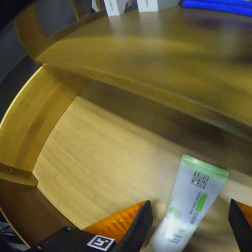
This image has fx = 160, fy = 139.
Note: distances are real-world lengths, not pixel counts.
The distance separating pixel <242, 171> and pixel <119, 144> is roughly 15 centimeters.
The vector from pixel <129, 144> to pixel <238, 182> has a length of 14 centimeters.
From the camera's viewpoint, the closer of pixel <129, 144> and pixel <238, 182> is pixel <238, 182>.
Measured in 3D, the distance from pixel <235, 153> to pixel <84, 132> is 21 centimeters.
Pixel <119, 144> is at a depth of 20 centimeters.
Subtracting the depth of pixel <242, 171> from that of pixel <84, 132> gives 10 centimeters.
The depth of pixel <233, 161> is 14 centimeters.
